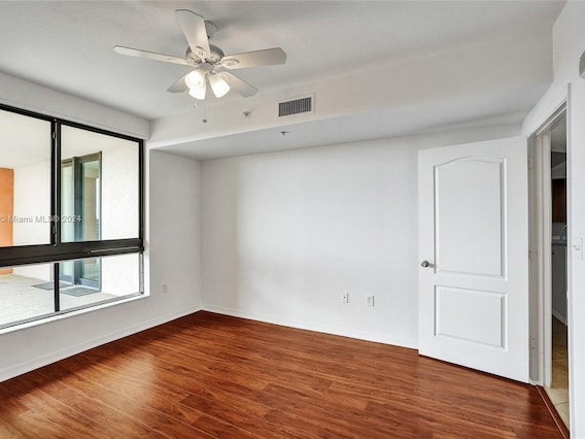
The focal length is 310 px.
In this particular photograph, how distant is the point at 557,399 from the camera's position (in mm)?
2470

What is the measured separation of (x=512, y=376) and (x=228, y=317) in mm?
3258

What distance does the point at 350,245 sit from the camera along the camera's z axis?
12.3 ft

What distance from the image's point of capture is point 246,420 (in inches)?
84.2

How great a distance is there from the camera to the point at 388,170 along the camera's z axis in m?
3.56

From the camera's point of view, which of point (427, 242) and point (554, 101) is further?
point (427, 242)

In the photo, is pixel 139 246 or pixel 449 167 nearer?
pixel 449 167

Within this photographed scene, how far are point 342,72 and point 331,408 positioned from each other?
2.73m

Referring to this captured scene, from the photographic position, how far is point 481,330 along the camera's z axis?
2904mm

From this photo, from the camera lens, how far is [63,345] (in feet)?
9.98

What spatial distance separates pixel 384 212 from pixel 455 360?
1593mm

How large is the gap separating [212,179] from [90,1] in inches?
116

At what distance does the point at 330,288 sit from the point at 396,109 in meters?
2.18

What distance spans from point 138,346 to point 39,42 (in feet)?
9.64

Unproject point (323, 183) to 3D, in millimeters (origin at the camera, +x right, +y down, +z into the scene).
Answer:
(386, -445, 3900)

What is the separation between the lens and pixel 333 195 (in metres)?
3.85

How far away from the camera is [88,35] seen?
2129mm

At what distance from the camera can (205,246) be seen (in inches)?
187

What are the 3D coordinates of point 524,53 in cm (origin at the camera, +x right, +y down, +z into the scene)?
(161, -115, 223)

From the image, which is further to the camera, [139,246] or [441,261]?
[139,246]

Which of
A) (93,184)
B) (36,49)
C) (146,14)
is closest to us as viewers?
(146,14)

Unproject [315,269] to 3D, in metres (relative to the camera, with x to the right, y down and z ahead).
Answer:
(0.29, 0.63, 3.96)

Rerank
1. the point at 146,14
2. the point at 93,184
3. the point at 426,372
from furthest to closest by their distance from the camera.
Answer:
the point at 93,184 → the point at 426,372 → the point at 146,14
